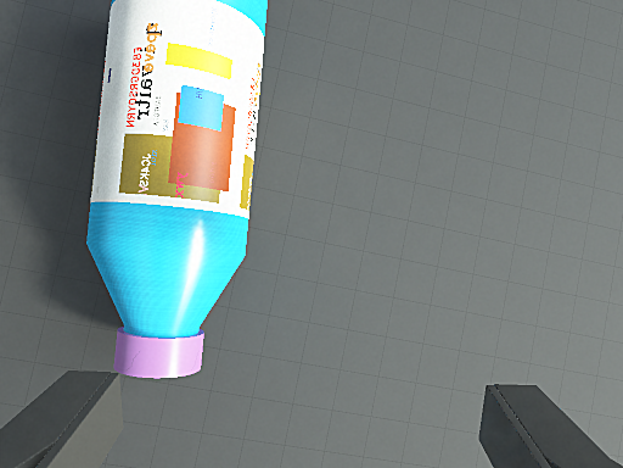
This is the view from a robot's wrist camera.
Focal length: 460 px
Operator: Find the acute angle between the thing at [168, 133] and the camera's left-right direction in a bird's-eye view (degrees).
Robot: 85°
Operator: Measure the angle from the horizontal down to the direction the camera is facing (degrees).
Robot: 82°
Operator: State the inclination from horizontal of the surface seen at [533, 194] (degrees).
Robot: 0°
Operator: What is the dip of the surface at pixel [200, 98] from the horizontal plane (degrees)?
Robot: 20°
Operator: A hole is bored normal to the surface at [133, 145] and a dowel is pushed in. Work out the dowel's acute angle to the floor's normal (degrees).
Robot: 21°
